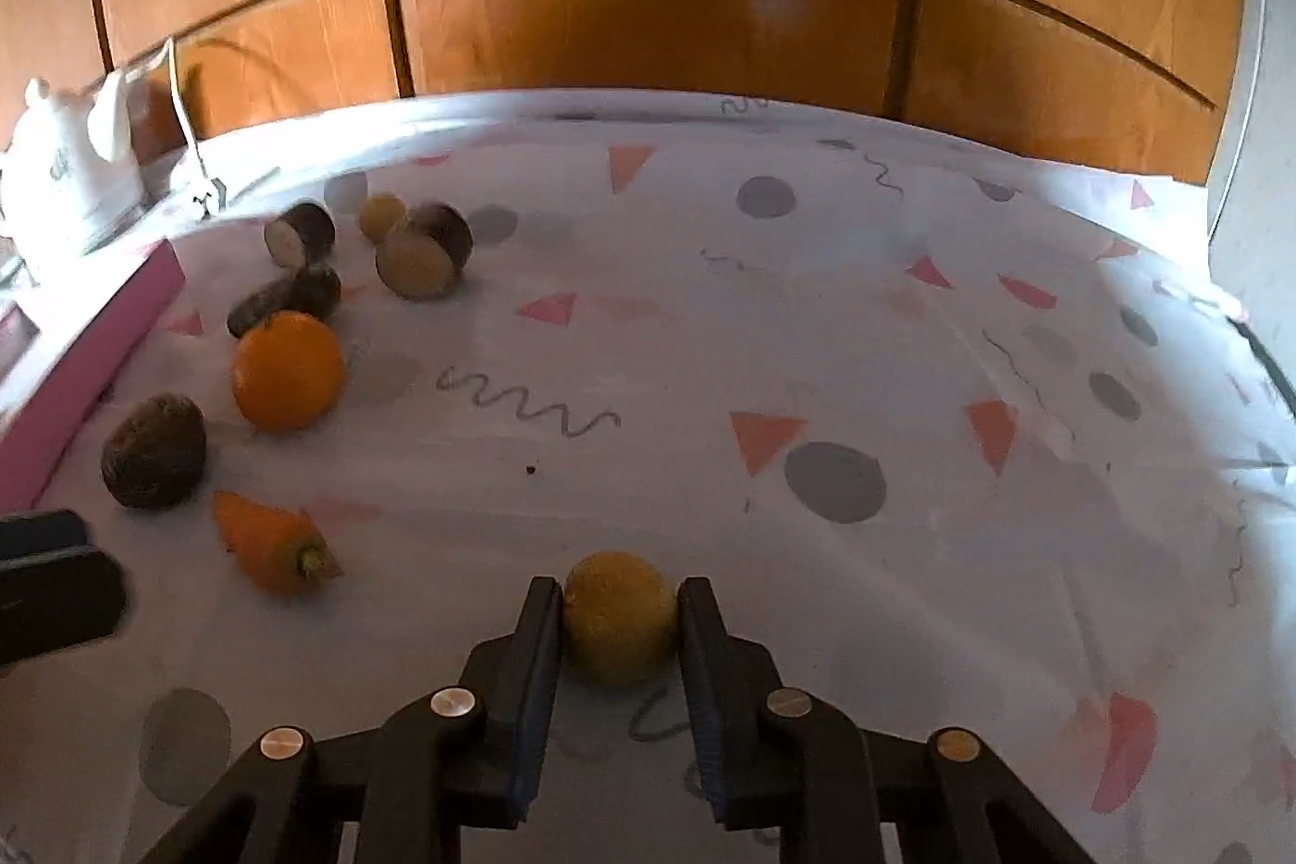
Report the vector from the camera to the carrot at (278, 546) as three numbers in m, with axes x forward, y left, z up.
0.119, 0.083, -0.026
